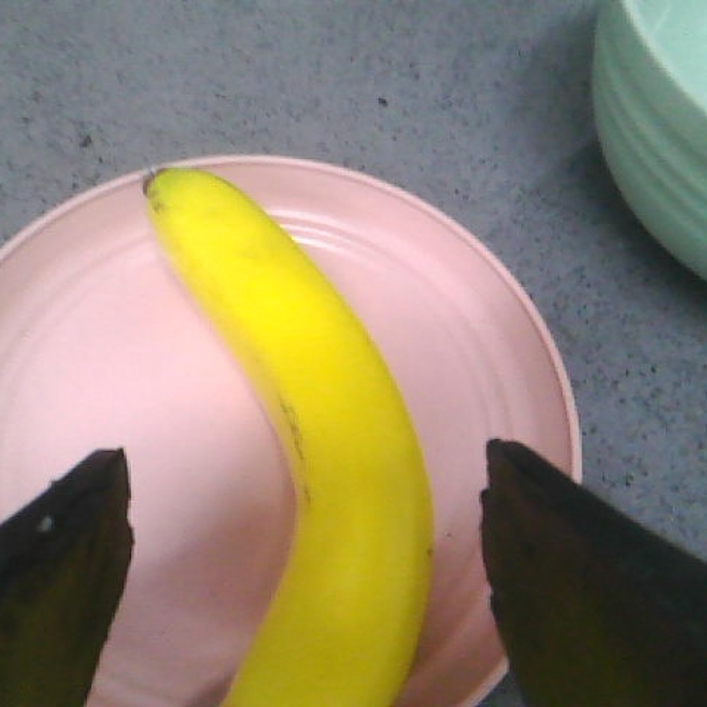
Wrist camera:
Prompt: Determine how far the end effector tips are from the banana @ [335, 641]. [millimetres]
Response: approx 60 millimetres

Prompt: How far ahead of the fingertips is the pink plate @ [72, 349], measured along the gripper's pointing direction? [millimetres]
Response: Approximately 126 millimetres.

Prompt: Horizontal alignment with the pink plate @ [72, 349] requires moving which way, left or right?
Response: Left, that's it.

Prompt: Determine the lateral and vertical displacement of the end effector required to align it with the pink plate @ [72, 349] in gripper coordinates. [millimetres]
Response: You'd move 74 millimetres left and 20 millimetres down.

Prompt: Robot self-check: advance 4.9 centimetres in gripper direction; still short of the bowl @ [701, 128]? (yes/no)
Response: yes

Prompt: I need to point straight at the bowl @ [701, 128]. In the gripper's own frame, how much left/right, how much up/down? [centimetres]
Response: It's 10.6 centimetres right and 5.2 centimetres up.

